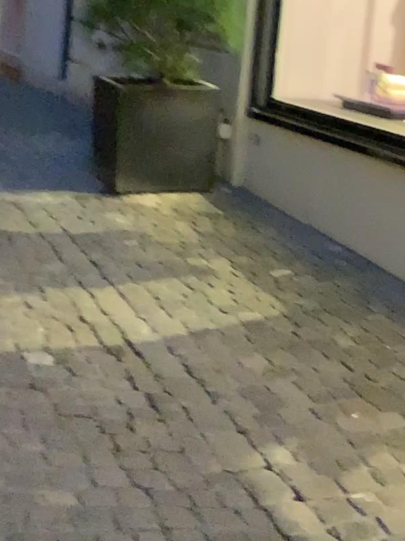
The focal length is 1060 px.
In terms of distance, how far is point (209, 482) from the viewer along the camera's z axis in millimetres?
2899

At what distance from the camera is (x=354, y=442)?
3.20 meters

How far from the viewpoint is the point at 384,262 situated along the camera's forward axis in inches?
186

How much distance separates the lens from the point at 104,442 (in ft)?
9.96

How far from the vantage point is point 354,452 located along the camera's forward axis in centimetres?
315

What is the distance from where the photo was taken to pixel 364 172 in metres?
4.87

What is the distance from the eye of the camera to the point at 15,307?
13.0 feet

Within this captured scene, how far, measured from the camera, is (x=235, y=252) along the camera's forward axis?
16.5ft

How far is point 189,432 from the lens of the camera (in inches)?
125
